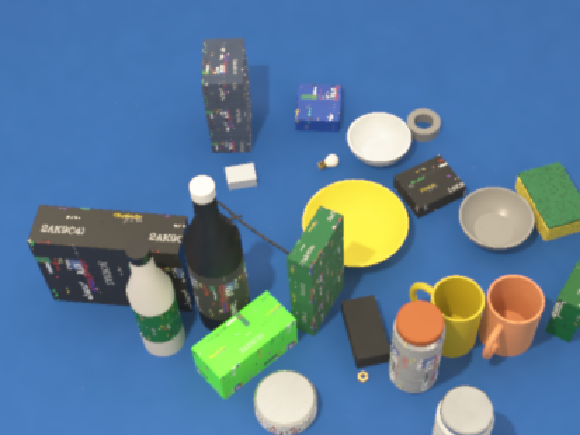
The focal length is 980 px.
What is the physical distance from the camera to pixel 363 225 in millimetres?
1509

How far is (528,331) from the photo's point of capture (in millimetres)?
1323

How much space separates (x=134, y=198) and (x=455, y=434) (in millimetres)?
651

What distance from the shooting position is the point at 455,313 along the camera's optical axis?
140.7cm

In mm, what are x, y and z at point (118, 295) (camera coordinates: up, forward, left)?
(-113, 1421, 247)

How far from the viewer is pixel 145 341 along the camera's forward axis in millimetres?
1378

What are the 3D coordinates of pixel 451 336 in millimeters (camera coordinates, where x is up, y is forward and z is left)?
(-161, 1325, -220)

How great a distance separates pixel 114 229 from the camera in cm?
133.7

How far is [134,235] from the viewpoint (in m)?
1.331

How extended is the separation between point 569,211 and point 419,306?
1.162 ft

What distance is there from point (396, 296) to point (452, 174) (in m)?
0.227

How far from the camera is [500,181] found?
1.553m

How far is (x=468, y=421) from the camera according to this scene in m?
1.194
